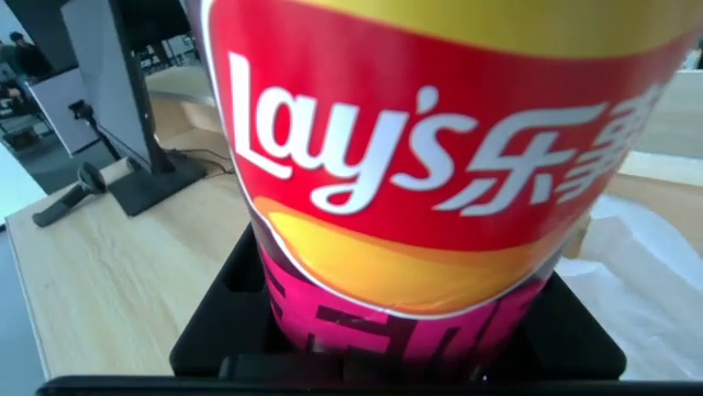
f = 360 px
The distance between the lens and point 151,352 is 39.4 centimetres.
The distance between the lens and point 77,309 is 47.2 centimetres.
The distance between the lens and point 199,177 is 73.3 centimetres.
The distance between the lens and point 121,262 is 54.3 centimetres.
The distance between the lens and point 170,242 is 56.4 centimetres.
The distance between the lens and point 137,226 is 62.4 centimetres.
